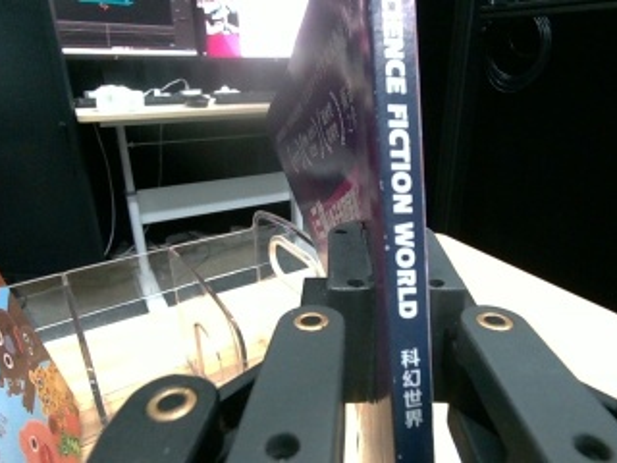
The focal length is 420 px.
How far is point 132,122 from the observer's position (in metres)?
1.296

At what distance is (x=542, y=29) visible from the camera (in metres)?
1.299

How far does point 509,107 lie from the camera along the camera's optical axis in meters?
1.464

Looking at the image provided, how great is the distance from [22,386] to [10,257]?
165.7 cm

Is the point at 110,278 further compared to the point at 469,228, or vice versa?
the point at 469,228

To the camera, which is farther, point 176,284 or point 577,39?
point 577,39

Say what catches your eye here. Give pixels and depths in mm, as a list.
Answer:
- rack (176, 290): 369 mm

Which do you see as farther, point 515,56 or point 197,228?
point 197,228

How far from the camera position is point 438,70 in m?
1.445

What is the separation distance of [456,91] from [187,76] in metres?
1.105

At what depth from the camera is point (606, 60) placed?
115.6 centimetres

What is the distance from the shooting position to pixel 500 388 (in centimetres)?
5.6

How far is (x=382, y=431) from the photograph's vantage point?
0.258 feet

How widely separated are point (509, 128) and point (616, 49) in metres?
0.402

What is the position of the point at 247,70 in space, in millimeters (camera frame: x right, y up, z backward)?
(-271, 728, -1907)

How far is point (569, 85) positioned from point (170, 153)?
62.29 inches

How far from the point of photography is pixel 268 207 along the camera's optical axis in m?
2.336

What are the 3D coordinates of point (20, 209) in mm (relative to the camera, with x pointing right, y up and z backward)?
(-1014, 78, -1532)
